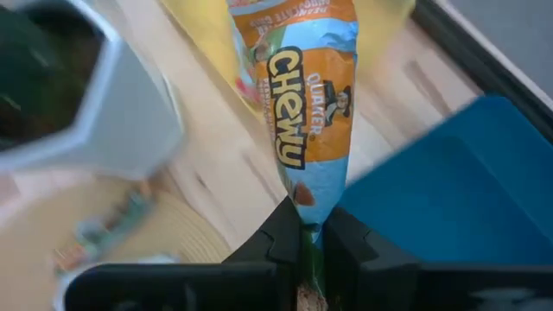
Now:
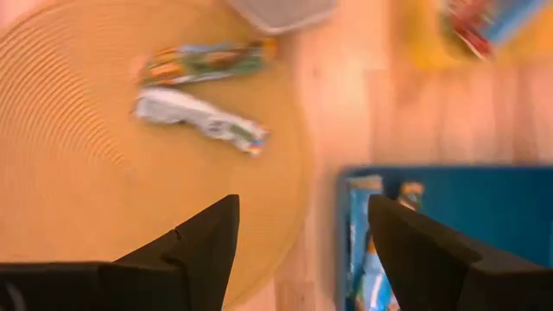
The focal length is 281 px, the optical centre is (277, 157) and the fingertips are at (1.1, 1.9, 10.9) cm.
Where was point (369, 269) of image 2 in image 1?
out of view
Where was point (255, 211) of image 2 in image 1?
out of view
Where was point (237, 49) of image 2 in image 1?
[119, 205]
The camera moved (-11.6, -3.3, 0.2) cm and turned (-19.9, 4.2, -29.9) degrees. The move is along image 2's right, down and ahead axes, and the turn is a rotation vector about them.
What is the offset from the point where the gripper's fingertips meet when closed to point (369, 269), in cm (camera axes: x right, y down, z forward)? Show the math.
Match in image 1: out of view, so can't triangulate
Depth by eye ≈ 26.1 cm
Right of the camera = (x − centre x) × depth ÷ focal length = (369 − 277) × 26.1 ÷ 281 = 8.5 cm
Down from the camera = (y − centre y) × depth ÷ focal length = (269 − 157) × 26.1 ÷ 281 = 10.4 cm
Offset = (right, down, depth) − fingertips = (8.5, 10.4, 26.1) − (1.1, 1.9, 10.9) = (7.4, 8.5, 15.2) cm
Would closing now pinch that exact spot? no
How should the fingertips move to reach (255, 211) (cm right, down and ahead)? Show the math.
Match in image 1: out of view, so can't triangulate
Depth by eye ≈ 28.9 cm
Right of the camera = (x − centre x) × depth ÷ focal length = (255 − 277) × 28.9 ÷ 281 = -2.3 cm
Down from the camera = (y − centre y) × depth ÷ focal length = (211 − 157) × 28.9 ÷ 281 = 5.6 cm
Offset = (right, down, depth) − fingertips = (-2.3, 5.6, 28.9) − (1.1, 1.9, 10.9) = (-3.4, 3.7, 18.0) cm
Would closing now pinch that exact spot? no
